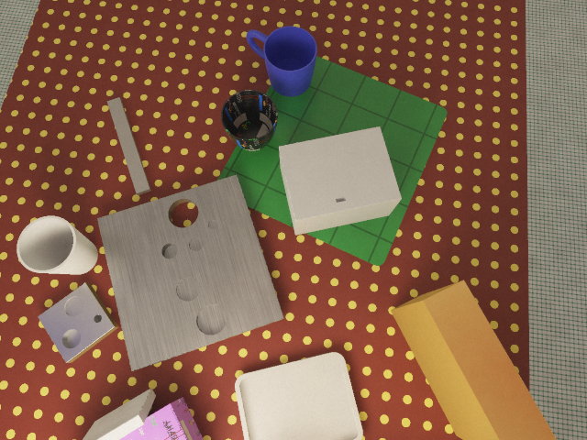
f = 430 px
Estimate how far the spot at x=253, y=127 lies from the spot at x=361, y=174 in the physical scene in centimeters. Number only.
19
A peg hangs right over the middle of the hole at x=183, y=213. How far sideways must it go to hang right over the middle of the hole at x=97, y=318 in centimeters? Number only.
17
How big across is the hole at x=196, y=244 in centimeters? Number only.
2
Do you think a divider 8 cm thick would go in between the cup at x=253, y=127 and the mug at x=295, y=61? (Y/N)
N
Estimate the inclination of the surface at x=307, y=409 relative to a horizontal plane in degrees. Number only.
0
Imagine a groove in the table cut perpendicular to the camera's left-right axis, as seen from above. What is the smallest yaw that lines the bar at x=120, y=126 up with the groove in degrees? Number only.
22
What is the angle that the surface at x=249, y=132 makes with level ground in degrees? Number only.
0
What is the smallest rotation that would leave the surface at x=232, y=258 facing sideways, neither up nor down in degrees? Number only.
90
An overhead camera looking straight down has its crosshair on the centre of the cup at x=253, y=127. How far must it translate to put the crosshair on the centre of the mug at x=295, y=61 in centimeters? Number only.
11
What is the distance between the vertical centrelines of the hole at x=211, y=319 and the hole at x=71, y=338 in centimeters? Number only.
18
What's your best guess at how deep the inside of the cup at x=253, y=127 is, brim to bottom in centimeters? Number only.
6
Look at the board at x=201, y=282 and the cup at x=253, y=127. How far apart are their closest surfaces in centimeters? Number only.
4
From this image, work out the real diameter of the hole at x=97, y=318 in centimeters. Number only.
1
